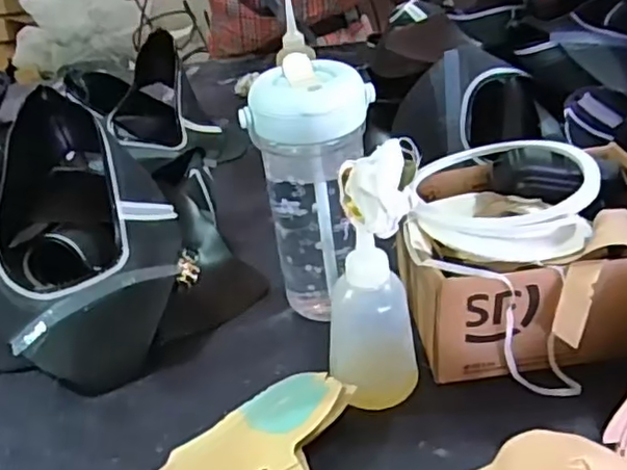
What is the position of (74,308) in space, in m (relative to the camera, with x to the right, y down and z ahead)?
(-0.203, 0.062, 0.543)

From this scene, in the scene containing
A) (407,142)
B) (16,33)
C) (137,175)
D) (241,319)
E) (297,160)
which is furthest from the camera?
(16,33)

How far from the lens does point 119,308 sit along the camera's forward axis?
0.534 meters

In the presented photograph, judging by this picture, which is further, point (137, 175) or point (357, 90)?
point (137, 175)

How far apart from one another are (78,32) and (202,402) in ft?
7.131

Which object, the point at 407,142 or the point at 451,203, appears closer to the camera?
the point at 407,142

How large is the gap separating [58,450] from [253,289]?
0.209 metres

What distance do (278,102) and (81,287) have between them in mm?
240

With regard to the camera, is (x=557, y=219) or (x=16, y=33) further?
(x=16, y=33)

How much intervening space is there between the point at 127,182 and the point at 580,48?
1.612 feet

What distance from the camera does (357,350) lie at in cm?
46.0

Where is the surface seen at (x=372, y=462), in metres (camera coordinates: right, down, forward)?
(0.041, 0.156, 0.439)

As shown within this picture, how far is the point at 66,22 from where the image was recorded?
2.350m

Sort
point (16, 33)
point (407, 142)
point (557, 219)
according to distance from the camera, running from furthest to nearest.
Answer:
point (16, 33) → point (557, 219) → point (407, 142)

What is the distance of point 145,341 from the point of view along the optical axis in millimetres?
535

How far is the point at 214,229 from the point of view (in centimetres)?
67.4

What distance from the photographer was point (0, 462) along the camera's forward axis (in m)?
0.472

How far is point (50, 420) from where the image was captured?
501 millimetres

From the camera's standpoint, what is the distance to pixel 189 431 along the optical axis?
0.481 m

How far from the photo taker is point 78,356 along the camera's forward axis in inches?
20.40

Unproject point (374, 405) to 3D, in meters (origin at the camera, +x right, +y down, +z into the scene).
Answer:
(0.045, 0.125, 0.471)

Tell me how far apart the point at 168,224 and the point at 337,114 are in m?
0.245

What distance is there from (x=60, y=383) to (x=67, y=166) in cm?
23.4
